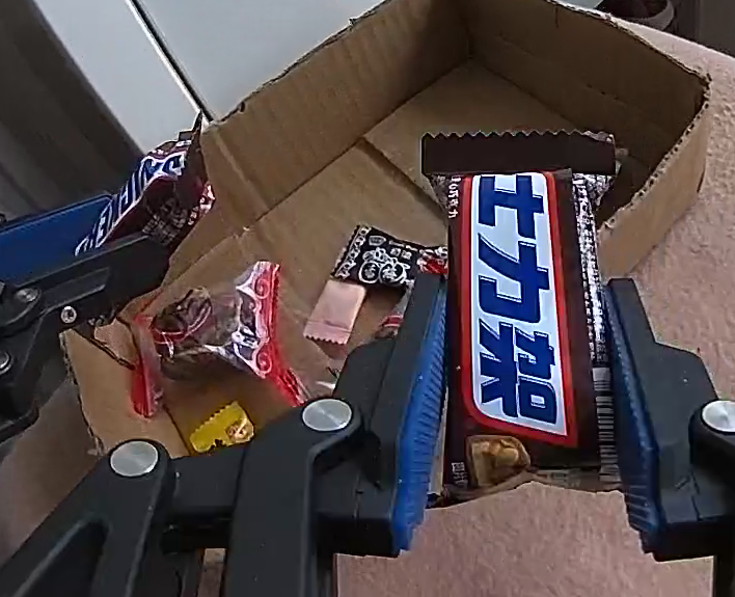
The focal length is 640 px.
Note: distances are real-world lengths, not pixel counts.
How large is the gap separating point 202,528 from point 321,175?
27.2 centimetres

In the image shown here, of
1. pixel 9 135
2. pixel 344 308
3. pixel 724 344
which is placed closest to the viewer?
pixel 724 344

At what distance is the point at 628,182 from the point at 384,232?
11.2 centimetres

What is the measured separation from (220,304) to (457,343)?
0.18 m

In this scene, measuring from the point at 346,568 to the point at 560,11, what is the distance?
0.25 metres

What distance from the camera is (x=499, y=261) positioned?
0.11 meters

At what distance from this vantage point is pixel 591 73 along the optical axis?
262 mm

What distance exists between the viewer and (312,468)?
3.07 inches

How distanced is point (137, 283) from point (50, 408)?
0.656 ft

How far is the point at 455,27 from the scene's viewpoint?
12.54 inches

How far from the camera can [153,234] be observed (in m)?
0.19

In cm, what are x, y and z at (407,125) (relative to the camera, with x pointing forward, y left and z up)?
(32.7, -2.0, 9.1)

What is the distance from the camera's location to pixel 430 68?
32.8cm

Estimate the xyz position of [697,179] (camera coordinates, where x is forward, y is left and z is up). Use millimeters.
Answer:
(235, -135, 46)

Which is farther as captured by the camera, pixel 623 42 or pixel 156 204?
pixel 623 42

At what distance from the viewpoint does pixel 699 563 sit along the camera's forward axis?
0.19 meters

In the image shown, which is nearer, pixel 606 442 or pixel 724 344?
pixel 606 442

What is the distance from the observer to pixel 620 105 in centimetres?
25.8

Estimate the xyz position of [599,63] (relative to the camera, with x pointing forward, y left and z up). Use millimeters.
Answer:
(253, -101, 102)

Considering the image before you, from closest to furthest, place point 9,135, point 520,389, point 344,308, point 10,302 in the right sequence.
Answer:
point 520,389, point 10,302, point 344,308, point 9,135

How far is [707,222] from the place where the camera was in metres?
0.24

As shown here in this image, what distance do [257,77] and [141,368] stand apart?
0.17 metres

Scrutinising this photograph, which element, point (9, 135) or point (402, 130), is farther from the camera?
point (9, 135)
